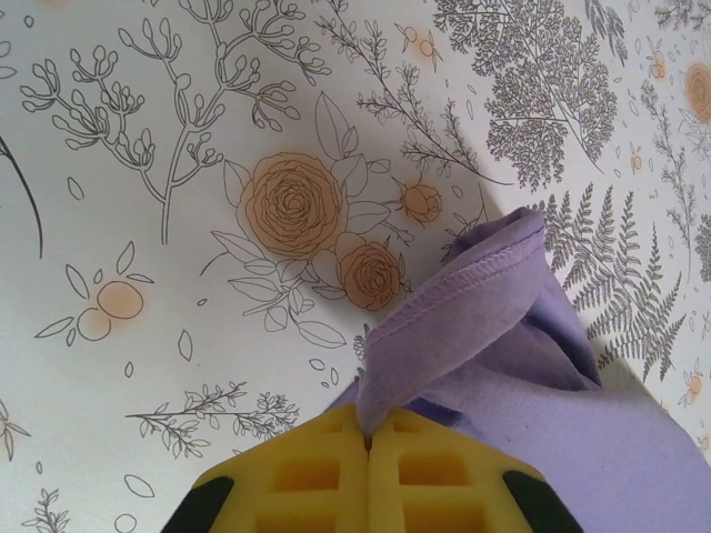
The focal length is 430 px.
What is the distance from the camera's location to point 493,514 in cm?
5.6

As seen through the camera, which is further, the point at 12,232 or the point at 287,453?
the point at 12,232

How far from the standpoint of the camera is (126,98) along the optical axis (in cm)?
13.3

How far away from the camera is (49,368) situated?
4.88 inches

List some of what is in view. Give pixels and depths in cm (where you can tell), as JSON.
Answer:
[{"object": "tabletop", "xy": [168, 110], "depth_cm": 13.9}, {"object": "t-shirt", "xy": [500, 322]}]

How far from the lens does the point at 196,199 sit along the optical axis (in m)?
0.143

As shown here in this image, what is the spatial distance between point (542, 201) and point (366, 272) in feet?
0.354

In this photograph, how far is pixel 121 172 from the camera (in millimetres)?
133

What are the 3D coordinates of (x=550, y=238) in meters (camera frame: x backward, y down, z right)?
(-0.221, -0.015, 0.098)

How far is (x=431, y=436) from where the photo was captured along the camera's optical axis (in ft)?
0.247

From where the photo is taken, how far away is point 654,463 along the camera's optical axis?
22.1cm

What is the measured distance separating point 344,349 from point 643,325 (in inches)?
7.89

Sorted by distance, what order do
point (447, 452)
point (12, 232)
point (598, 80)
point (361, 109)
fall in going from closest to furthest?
point (447, 452), point (12, 232), point (361, 109), point (598, 80)

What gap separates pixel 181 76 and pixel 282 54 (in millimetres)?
37

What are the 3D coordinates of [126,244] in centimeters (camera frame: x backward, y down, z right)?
(-13.3, -0.7, -7.2)

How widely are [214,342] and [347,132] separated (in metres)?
0.092

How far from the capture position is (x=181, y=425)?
14.0cm

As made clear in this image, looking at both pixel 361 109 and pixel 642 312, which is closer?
pixel 361 109
